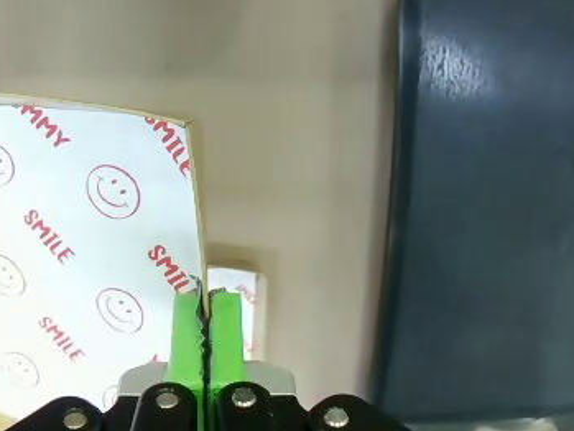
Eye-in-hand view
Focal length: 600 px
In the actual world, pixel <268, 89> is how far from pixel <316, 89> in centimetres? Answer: 3.1 centimetres.
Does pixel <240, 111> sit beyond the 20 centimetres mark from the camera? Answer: Yes.
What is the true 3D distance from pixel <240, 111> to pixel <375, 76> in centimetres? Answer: 9.2 centimetres.
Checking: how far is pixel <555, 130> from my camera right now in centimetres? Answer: 38.4 centimetres.
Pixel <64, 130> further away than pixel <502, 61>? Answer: No.
